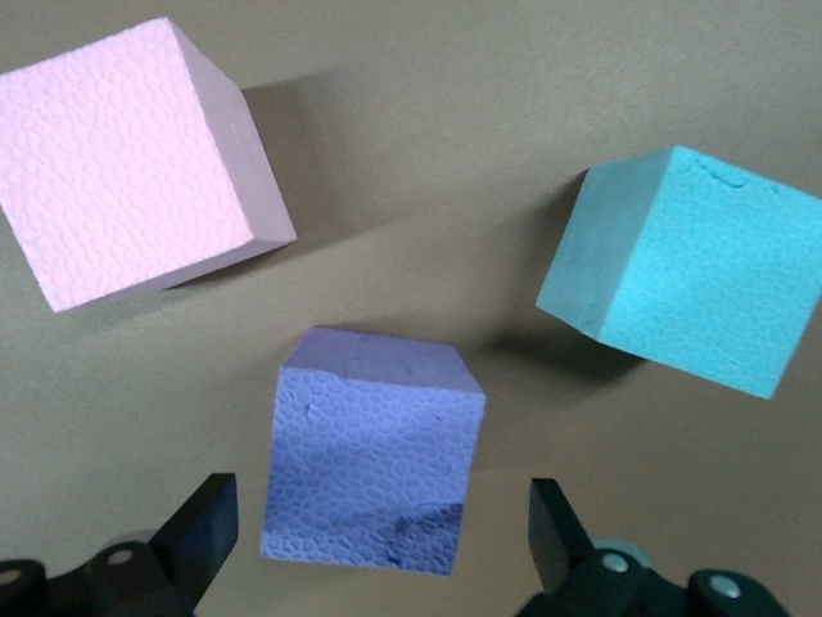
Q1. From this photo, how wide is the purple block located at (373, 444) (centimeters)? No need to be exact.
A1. ~6 centimeters.

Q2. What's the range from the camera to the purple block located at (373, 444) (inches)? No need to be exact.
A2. ~6 inches.

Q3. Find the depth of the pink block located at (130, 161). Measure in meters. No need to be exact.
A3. ~0.13 meters.

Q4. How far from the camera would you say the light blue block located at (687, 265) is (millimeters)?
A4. ~140 millimeters.

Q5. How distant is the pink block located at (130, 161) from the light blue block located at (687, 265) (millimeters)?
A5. ~154 millimeters.

